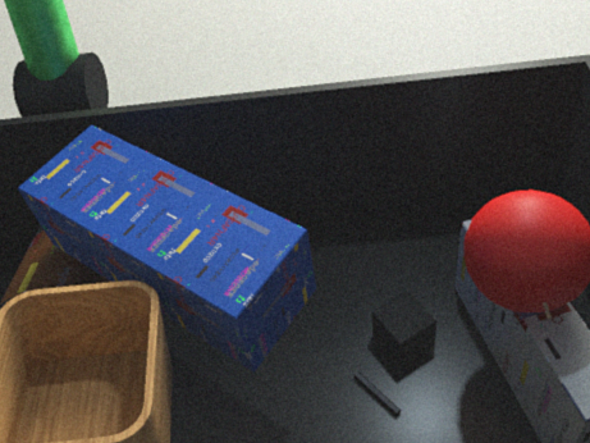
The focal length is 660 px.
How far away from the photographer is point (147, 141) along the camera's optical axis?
54.4cm

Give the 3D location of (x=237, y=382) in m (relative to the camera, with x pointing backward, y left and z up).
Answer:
(-0.545, 0.046, -0.128)

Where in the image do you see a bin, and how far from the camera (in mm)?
(72, 393), 422 mm

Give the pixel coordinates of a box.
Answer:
(554,375)

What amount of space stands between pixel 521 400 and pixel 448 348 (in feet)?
0.22

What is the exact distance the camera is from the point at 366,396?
526mm

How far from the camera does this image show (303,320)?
22.62 inches

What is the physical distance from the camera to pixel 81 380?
0.43 m

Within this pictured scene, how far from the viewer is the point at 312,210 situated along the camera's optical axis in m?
0.62

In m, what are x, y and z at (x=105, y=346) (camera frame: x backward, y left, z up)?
(-0.440, 0.124, -0.081)

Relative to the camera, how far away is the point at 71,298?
1.338 ft

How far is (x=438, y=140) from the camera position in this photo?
1.817ft

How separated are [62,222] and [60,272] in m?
0.06

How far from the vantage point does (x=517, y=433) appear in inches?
19.52
